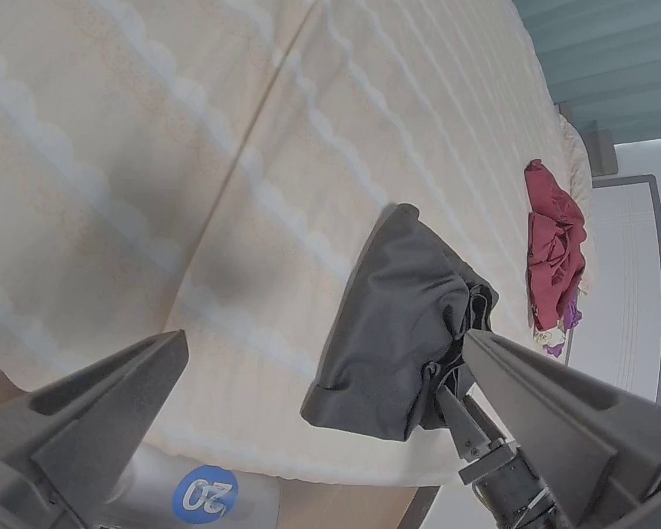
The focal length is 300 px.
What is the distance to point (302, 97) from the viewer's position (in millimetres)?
196

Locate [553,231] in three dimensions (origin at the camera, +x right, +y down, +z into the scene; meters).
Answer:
(0.506, -0.051, 0.604)

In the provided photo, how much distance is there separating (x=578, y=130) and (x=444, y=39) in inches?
72.36

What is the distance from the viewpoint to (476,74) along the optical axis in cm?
43.1

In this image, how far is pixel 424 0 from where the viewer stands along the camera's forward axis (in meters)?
0.318

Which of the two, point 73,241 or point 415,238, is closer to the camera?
point 73,241

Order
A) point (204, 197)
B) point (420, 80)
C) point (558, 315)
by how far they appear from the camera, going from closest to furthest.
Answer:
point (204, 197) → point (420, 80) → point (558, 315)

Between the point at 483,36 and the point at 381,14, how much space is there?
395 mm

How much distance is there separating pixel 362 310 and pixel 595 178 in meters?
1.859

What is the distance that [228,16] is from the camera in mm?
150

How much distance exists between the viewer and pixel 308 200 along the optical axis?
21.4 cm

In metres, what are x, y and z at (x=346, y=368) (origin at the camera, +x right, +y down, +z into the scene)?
(0.012, 0.079, 0.231)

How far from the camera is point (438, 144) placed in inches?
13.24

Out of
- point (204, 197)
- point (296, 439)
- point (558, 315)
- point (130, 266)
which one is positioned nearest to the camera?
point (130, 266)

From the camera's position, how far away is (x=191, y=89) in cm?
14.7

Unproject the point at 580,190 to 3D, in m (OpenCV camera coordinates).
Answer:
(1.036, -0.249, 1.023)

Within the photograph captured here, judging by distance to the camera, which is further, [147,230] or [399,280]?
[399,280]

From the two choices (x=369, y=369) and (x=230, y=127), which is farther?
(x=369, y=369)

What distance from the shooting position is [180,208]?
155mm

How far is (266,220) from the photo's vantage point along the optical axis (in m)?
0.192

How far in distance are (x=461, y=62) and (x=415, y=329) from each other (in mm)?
409

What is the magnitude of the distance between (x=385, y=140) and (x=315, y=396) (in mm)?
225

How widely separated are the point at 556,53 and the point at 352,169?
1.690 meters
